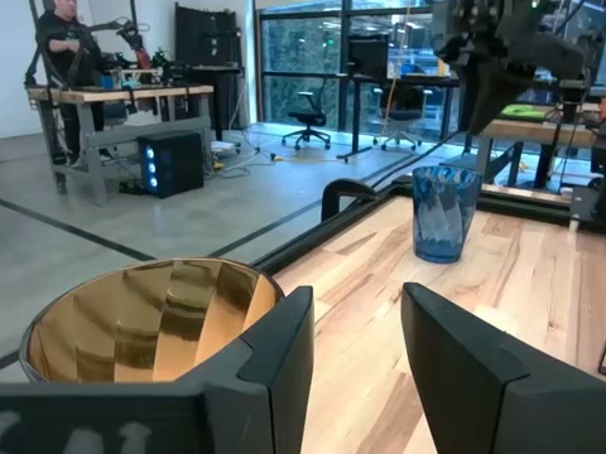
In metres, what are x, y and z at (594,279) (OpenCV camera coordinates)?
(0.365, 0.066, 0.494)

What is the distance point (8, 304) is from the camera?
1.96 meters

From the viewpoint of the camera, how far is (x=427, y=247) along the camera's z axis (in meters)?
0.53

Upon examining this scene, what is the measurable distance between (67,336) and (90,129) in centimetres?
343.0

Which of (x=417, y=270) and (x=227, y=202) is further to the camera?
(x=227, y=202)

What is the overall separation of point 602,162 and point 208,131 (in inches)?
134.09

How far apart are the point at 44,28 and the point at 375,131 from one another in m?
3.56

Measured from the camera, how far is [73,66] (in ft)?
10.11

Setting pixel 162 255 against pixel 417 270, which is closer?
pixel 417 270

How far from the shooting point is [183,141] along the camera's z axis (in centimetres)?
342.3

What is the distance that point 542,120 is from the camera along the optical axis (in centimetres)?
190.0

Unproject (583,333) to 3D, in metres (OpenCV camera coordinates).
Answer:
(0.279, 0.106, 0.391)

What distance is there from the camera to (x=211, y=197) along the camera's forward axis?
11.344 ft

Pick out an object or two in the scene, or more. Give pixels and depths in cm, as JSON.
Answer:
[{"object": "person", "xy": [66, 37], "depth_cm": 311.8}]

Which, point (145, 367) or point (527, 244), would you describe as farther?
point (527, 244)

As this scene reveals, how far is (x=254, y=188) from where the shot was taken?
3692mm

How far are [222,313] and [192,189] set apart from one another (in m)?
3.58

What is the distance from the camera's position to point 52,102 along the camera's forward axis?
10.370ft
